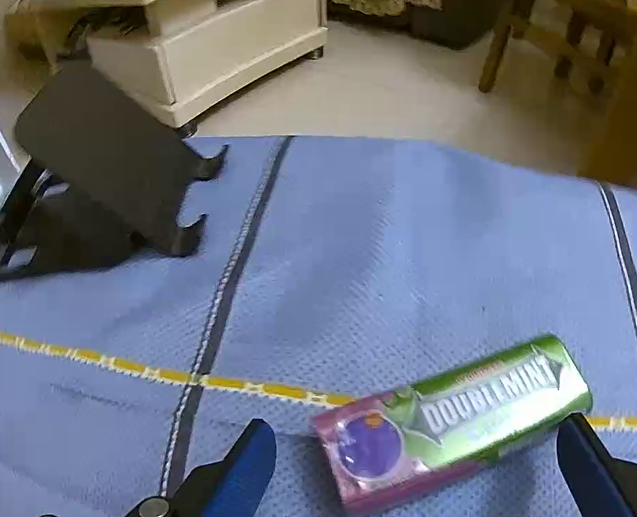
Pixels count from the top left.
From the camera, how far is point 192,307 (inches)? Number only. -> 6.2
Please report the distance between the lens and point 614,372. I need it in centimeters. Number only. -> 11.9
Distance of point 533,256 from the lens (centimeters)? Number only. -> 15.5
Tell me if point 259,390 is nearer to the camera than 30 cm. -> Yes
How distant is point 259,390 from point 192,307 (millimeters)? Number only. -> 45
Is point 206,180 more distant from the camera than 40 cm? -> No
